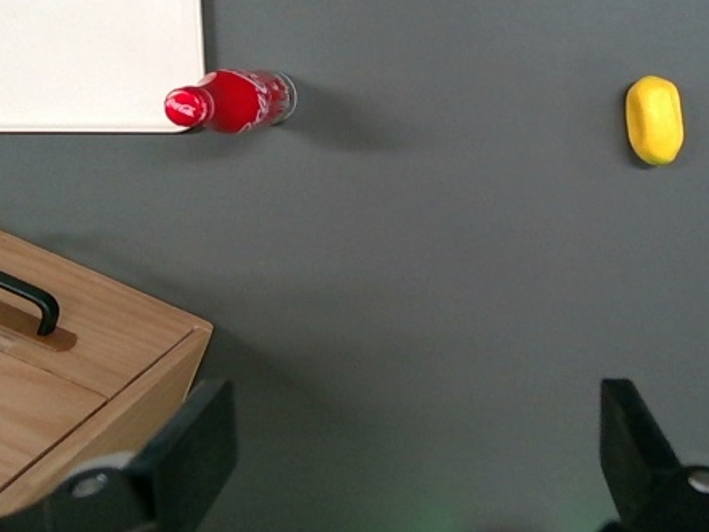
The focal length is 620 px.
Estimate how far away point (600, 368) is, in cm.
63.6
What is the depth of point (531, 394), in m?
0.641
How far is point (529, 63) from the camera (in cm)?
59.6
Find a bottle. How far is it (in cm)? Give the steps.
Pixel: (232, 102)
Endpoints: (229, 134), (232, 69)
Size in the image = sqrt((232 - 229)**2 + (134 - 69)**2) = 65 px
True size ~ 5.0 cm
Depth = focal length * true size / size in the image = 620 * 5.0 / 65 = 47.7 cm
